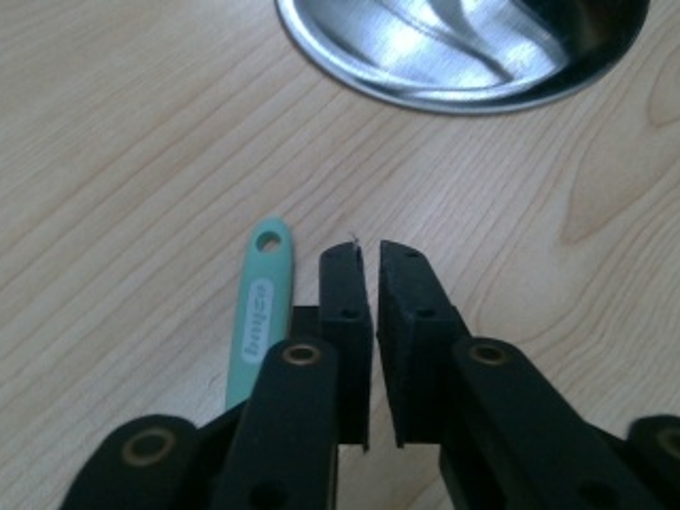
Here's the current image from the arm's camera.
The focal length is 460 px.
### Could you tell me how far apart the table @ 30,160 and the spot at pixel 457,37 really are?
16 cm.

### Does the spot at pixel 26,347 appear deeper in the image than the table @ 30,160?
Nope.

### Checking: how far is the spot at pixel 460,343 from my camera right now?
7 cm.

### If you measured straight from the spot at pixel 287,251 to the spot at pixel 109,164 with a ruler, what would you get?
8 cm.

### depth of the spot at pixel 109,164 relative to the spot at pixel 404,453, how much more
4 cm.

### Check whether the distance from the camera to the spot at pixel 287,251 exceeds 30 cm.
Nope.

